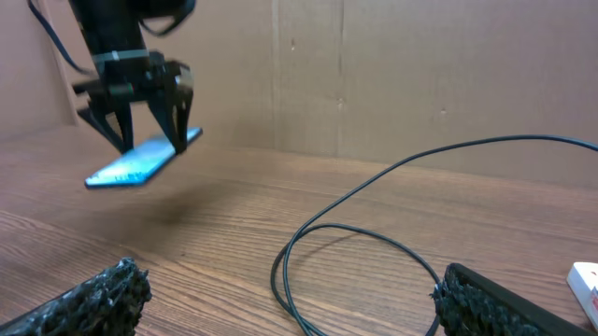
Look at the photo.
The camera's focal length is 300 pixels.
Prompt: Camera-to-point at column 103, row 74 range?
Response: approximately 31.9 centimeters

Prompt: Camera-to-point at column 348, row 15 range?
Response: approximately 54.6 centimeters

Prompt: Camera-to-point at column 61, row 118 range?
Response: approximately 96.4 centimeters

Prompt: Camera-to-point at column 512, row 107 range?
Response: approximately 50.6 centimeters

